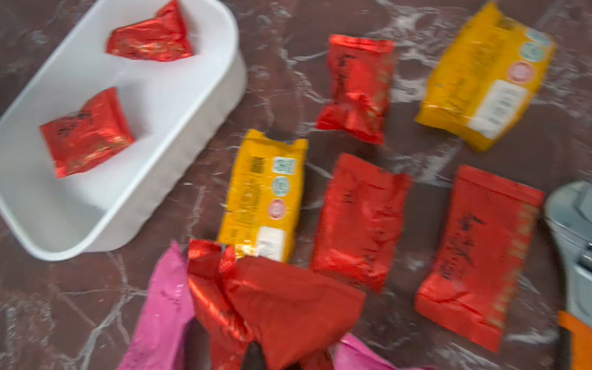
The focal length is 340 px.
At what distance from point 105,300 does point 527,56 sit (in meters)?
0.39

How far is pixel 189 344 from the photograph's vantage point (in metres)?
0.28

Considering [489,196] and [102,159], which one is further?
[102,159]

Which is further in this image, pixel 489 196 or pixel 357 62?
pixel 357 62

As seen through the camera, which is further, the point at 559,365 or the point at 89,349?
the point at 89,349

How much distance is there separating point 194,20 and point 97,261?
24.0 cm

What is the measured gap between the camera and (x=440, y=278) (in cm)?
24.9

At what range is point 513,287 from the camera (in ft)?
0.80

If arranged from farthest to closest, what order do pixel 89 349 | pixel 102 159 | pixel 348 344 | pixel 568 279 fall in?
pixel 102 159 > pixel 89 349 > pixel 568 279 > pixel 348 344

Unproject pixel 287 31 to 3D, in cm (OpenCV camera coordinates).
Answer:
(-1.0, -14.5, 33.3)

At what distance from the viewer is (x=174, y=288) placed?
0.25 meters

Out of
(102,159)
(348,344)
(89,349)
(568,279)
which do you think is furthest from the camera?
(102,159)

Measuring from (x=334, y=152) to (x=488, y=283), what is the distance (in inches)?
5.54

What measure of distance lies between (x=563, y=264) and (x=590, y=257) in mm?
15

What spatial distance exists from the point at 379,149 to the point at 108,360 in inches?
11.41

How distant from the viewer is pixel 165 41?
0.33 meters

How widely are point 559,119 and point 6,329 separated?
1.694ft

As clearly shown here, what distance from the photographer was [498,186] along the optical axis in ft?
0.85

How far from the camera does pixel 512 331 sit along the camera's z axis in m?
0.25

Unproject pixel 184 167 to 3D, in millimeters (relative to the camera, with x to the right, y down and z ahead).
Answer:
(-104, -16, 302)

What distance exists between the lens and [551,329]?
0.24 m

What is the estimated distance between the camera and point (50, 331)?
306mm

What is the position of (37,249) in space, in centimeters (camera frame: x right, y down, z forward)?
(-20.4, 4.7, 25.2)
